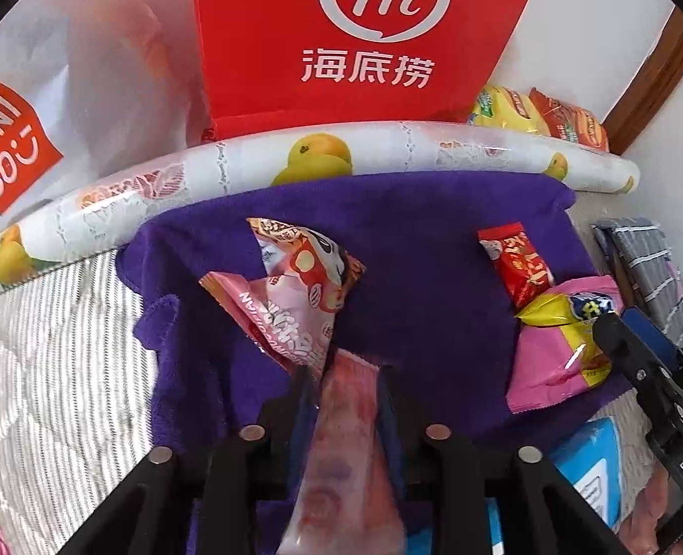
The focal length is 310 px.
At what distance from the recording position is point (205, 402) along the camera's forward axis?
5.35 inches

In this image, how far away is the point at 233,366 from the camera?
16.0cm

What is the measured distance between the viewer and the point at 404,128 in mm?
192

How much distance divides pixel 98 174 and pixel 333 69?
176 mm

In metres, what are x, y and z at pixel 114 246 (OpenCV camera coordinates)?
(-0.161, -0.025, 0.172)

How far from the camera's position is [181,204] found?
165mm

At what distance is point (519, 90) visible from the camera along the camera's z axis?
33.5 cm

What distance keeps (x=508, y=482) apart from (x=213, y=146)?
0.688 ft

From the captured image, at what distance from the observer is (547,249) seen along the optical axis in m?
0.227

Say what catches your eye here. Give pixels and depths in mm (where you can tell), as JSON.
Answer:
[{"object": "small red packet", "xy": [516, 265], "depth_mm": 201}, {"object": "panda packet", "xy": [309, 265], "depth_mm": 135}, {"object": "long pink Lotso snack packet", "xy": [344, 469], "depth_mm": 92}, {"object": "duck-print roll", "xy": [349, 160], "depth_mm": 186}, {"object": "Miniso plastic bag", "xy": [5, 150]}, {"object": "purple towel", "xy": [424, 260], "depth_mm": 211}]

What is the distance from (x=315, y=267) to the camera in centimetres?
13.6

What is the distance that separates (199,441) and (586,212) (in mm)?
457

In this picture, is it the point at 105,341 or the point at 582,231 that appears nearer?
the point at 105,341

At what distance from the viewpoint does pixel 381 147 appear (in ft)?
0.620

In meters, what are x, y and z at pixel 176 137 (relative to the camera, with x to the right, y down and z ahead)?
(-0.129, -0.112, 0.197)

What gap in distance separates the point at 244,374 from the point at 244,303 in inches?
2.26

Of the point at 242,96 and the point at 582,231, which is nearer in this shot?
the point at 242,96

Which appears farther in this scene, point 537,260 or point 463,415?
point 537,260
